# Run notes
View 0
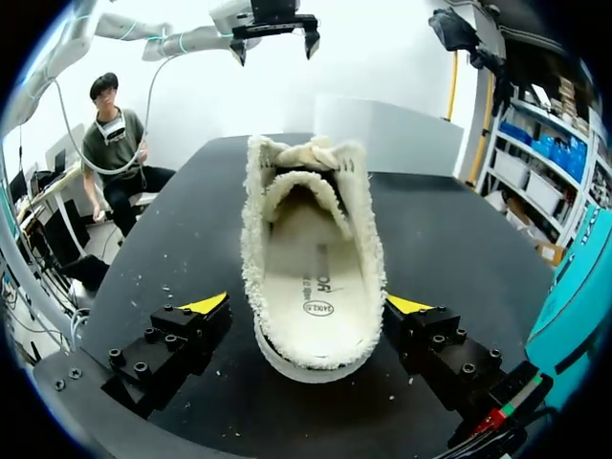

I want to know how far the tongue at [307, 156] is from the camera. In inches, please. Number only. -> 7.4
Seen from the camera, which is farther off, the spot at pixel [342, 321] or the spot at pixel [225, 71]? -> spot at pixel [225, 71]
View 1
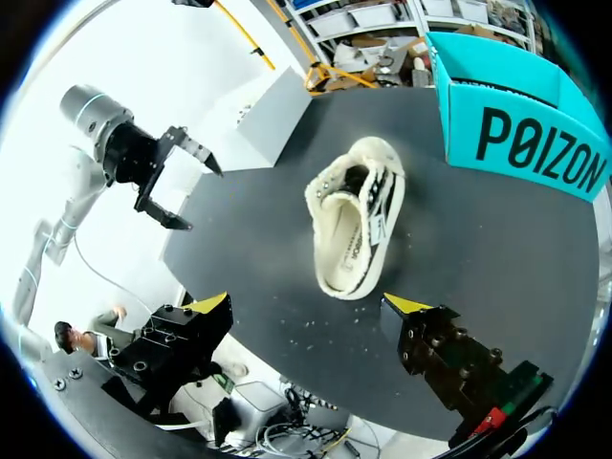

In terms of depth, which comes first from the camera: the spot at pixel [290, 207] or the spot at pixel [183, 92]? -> spot at pixel [290, 207]
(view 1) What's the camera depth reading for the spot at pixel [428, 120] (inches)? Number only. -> 12.5
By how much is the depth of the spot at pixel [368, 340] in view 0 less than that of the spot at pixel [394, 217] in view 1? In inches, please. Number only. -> 7.6
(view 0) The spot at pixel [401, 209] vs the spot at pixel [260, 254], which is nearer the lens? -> spot at pixel [260, 254]
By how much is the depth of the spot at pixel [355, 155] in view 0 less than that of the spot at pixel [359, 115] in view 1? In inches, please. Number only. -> 11.6
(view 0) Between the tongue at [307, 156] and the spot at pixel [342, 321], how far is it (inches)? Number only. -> 6.0
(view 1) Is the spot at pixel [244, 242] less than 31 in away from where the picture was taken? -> Yes.
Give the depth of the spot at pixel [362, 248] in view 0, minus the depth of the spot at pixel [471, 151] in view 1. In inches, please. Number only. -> -4.0
